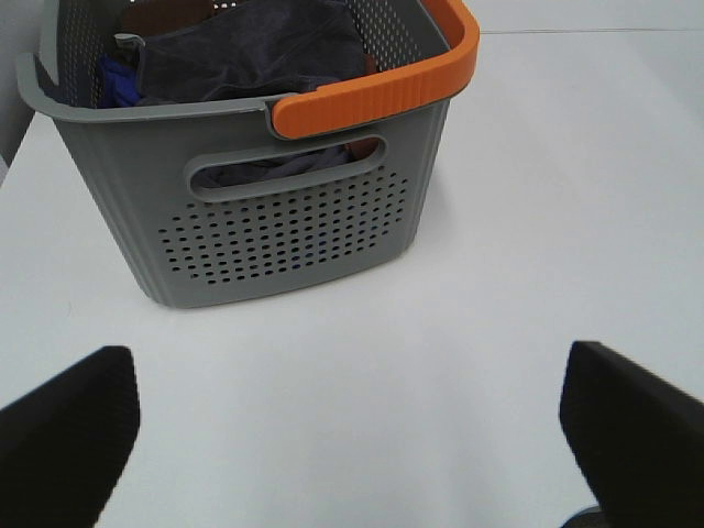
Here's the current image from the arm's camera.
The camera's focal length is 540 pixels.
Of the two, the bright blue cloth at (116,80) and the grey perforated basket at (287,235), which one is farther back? The bright blue cloth
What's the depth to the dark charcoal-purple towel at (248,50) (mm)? Approx. 543 mm
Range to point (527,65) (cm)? Approx. 66.4 cm
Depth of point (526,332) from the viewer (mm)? Approx. 416 mm
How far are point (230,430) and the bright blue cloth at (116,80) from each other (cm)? Approx. 32.9 cm
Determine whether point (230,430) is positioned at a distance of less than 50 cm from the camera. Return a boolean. True
